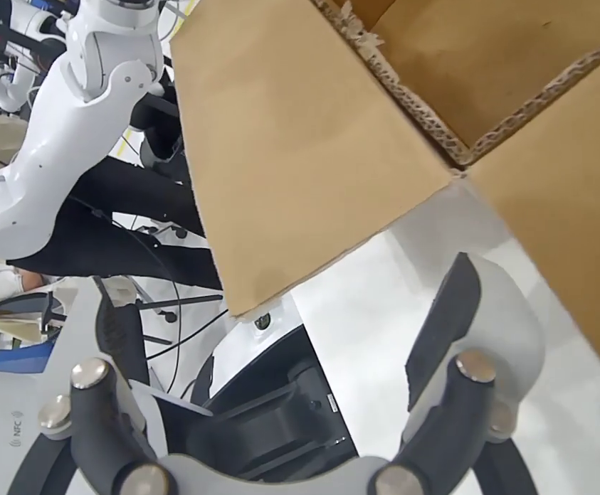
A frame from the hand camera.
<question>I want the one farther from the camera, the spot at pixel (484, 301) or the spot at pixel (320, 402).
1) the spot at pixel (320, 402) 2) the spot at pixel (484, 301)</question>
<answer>1) the spot at pixel (320, 402)</answer>
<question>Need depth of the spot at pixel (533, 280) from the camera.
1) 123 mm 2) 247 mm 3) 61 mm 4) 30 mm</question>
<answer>2) 247 mm</answer>
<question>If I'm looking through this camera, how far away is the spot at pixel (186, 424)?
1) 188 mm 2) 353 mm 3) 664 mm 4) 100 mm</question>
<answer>3) 664 mm</answer>
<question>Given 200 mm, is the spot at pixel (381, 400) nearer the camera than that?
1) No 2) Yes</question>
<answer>1) No</answer>
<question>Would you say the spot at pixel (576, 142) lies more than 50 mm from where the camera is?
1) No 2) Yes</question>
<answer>2) Yes</answer>
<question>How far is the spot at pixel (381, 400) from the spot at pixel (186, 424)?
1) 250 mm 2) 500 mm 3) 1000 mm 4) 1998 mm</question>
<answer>2) 500 mm</answer>
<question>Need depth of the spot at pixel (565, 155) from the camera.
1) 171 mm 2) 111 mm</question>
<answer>2) 111 mm</answer>
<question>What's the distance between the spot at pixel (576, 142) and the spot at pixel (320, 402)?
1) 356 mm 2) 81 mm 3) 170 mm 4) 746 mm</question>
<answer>4) 746 mm</answer>
